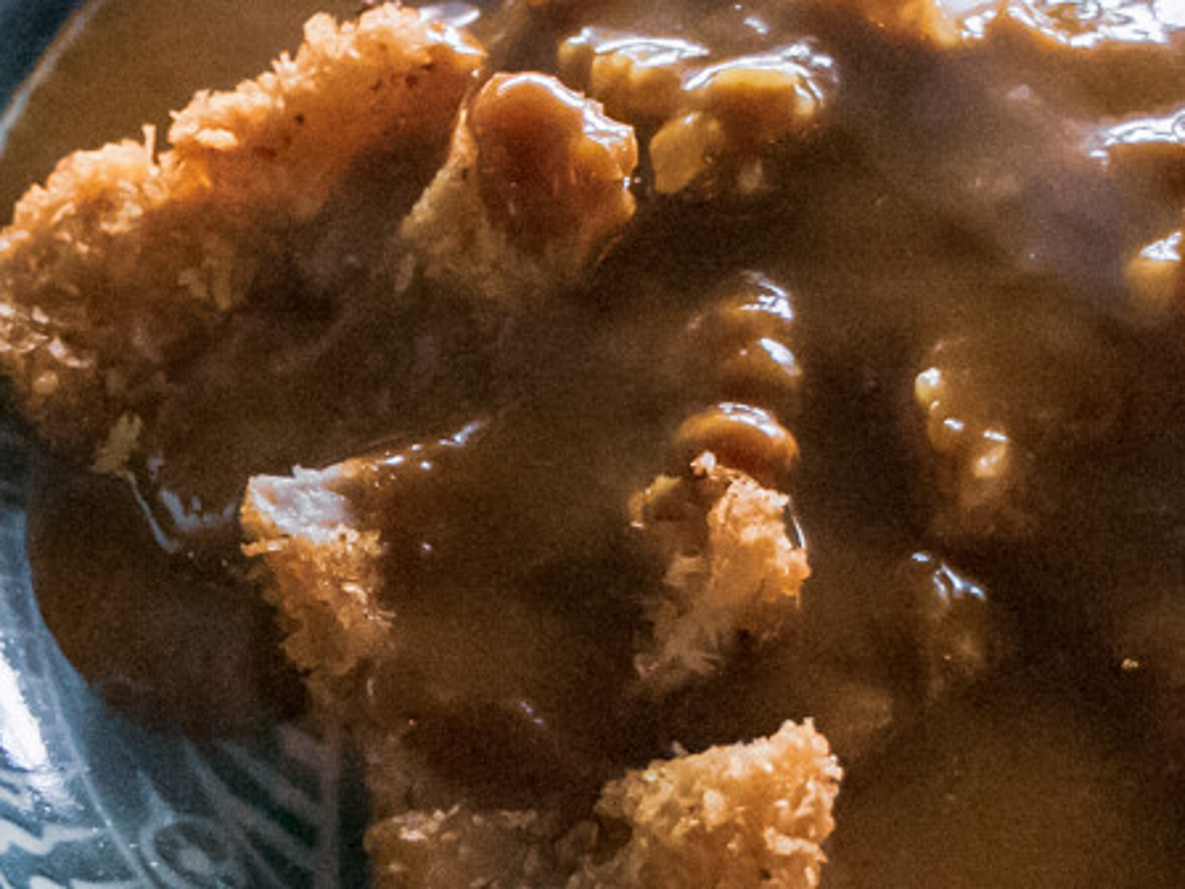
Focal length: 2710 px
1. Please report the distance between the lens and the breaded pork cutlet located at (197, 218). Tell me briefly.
The distance from the camera to the breaded pork cutlet located at (197, 218) is 30.1 cm.
